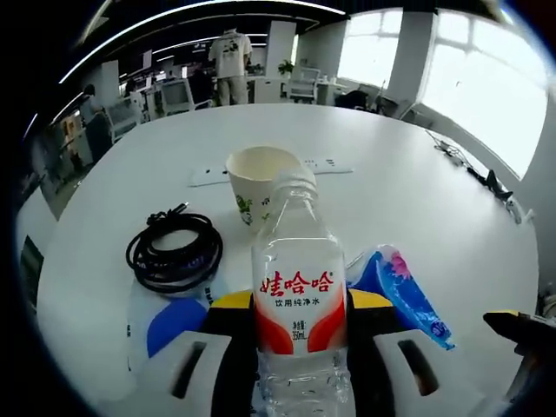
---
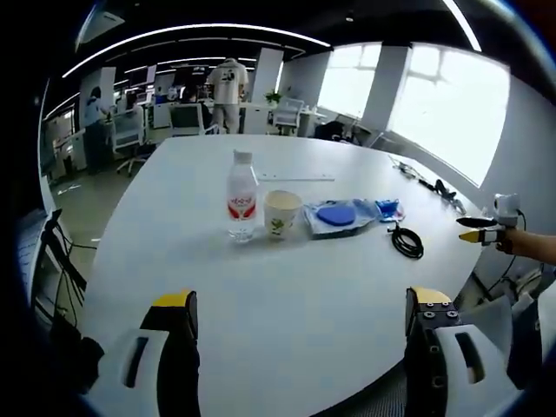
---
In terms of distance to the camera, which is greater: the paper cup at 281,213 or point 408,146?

Point 408,146.

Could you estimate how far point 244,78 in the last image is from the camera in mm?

1975 mm.

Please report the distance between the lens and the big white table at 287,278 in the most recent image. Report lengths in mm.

298 mm.

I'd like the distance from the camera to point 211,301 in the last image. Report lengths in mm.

232 mm.

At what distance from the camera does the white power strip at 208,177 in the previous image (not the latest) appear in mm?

276 mm.

